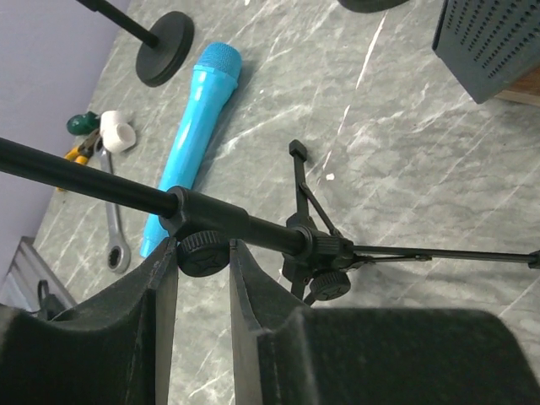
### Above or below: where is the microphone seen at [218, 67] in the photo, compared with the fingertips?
above

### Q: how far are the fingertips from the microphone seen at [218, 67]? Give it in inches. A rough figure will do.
10 inches

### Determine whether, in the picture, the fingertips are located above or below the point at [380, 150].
below

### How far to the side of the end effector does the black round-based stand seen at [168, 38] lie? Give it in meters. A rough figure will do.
left: 0.06 meters

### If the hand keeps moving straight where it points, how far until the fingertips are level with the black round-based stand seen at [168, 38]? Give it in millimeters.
405 millimeters

